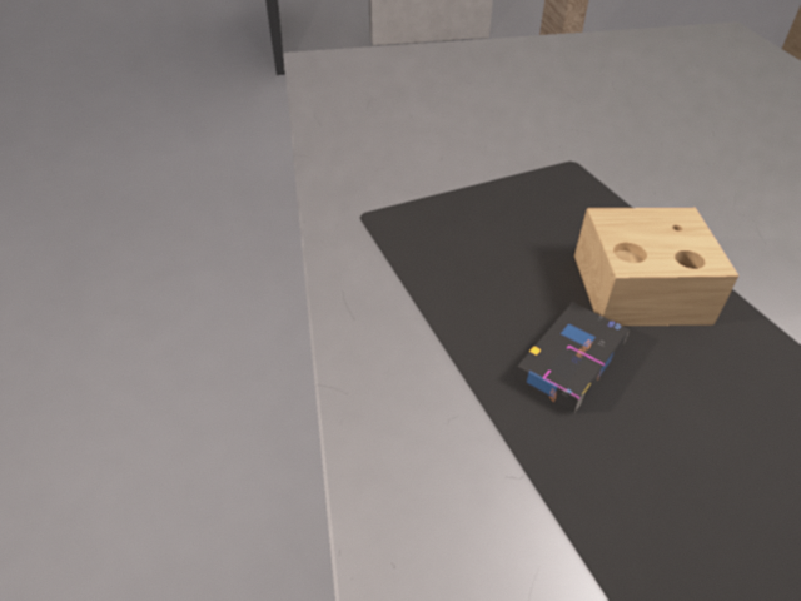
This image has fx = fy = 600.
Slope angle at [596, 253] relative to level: 90°
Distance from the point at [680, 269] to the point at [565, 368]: 109mm
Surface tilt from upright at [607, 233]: 90°
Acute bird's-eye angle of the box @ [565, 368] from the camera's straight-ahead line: 39°
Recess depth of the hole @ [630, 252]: 8mm
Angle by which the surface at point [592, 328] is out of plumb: 90°
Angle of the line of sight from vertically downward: 46°
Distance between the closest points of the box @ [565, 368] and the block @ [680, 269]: 5mm
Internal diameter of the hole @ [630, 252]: 23mm
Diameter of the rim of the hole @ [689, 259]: 21mm
